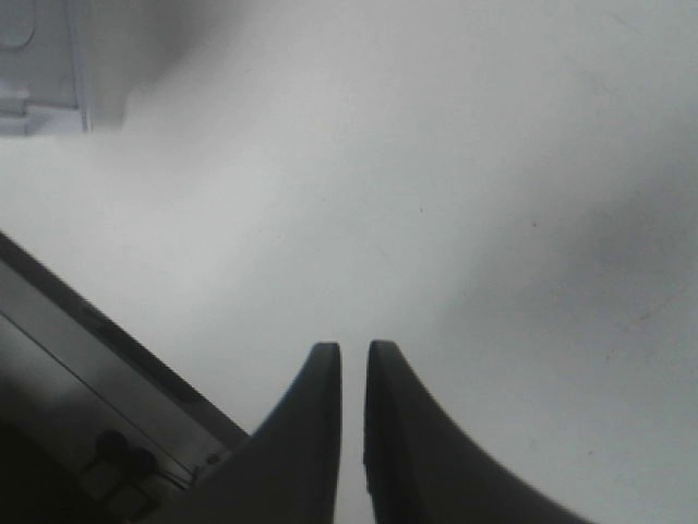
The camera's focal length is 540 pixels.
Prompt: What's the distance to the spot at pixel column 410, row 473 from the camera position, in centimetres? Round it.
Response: 7 cm

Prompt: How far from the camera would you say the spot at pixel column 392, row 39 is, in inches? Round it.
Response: 9 in

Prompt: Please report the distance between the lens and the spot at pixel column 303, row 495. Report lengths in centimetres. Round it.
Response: 6 cm

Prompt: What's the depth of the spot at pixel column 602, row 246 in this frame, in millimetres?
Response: 232 mm

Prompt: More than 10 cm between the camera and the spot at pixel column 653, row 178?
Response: Yes

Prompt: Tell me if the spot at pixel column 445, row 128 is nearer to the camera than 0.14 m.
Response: No

